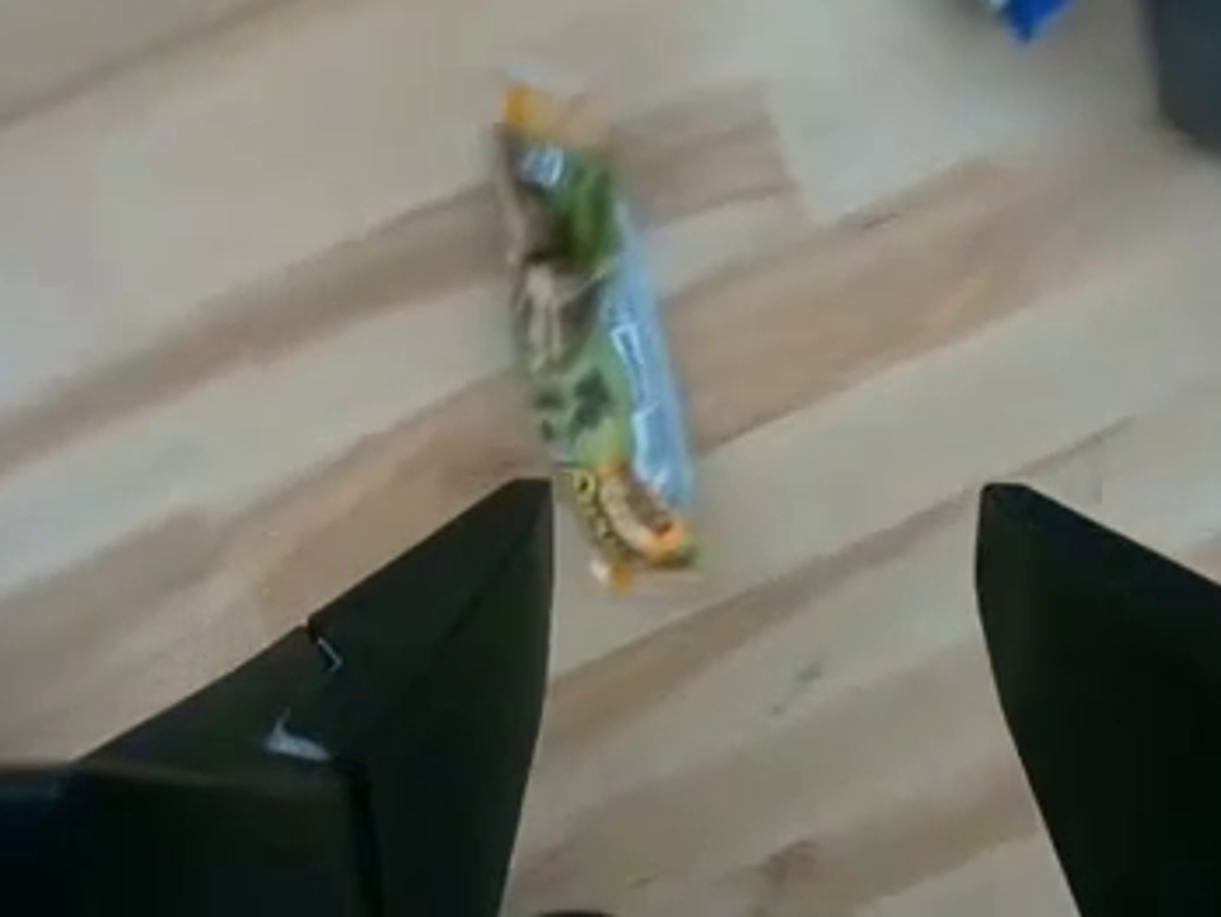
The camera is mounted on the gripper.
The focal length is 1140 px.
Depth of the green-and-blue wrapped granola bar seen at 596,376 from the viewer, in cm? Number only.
26.0

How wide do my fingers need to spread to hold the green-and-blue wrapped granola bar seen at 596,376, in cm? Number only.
3.5

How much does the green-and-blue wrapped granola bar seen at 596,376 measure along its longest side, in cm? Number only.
12.0

